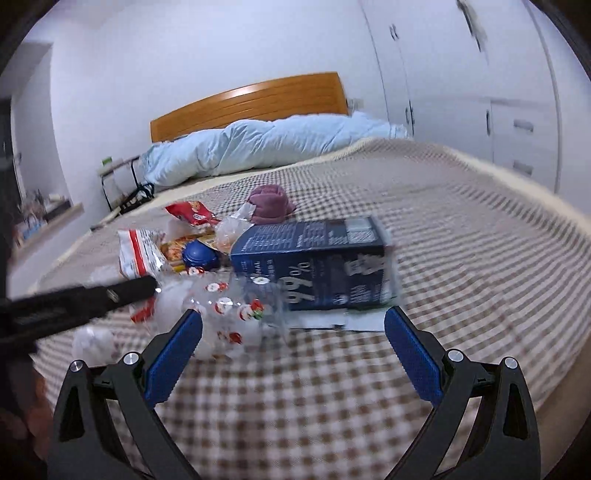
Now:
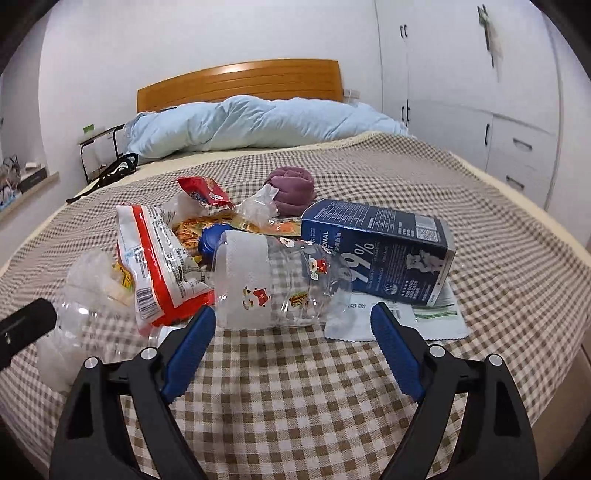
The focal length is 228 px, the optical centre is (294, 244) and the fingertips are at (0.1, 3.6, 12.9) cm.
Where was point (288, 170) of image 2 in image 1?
[264, 188]
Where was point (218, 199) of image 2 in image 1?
[199, 219]
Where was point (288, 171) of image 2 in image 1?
[264, 189]
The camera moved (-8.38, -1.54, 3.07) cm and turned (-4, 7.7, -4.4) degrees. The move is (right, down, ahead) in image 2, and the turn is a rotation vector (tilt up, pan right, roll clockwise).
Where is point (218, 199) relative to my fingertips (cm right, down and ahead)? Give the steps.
In image 1: (199, 219)
Lens distortion: small
With the camera's turn undone = (199, 219) rotated by (4, -7.7, 4.4) degrees = (162, 191)
Shift in x = 162 - 218 = -56 px
Pixels from centre = 162 - 294 = -132 px
Depth = (focal length × move right - pixels from centre × move ahead) / shift = (228 × (-8.38) - (-132) × 3.07) / (-56) = (-1910.64 - (-405.24)) / (-56) = -1505.4 / (-56) = 26.9 cm
Right of the camera ≈ -9.4 cm
Down from the camera ≈ -5.5 cm
Offset = (right, down, depth) - fingertips = (-9.4, -5.5, 26.9) - (0.1, 3.6, 12.9) = (-9.5, -9.1, 14.0) cm
Between the fingers? no
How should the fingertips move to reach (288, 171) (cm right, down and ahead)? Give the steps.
In image 1: (264, 189)
Lens distortion: small
With the camera's turn undone = (264, 189) rotated by (4, -7.7, 4.4) degrees = (236, 167)
Shift in x = 236 - 288 = -52 px
Pixels from centre = 236 - 294 = -58 px
Depth = (focal length × move right - pixels from centre × move ahead) / shift = (228 × (-8.38) - (-58) × 3.07) / (-52) = (-1910.64 - (-178.06)) / (-52) = -1732.58 / (-52) = 33.3 cm
Right of the camera ≈ -0.9 cm
Down from the camera ≈ -11.0 cm
Offset = (right, down, depth) - fingertips = (-0.9, -11.0, 33.3) - (0.1, 3.6, 12.9) = (-1.0, -14.6, 20.4) cm
Between the fingers? no
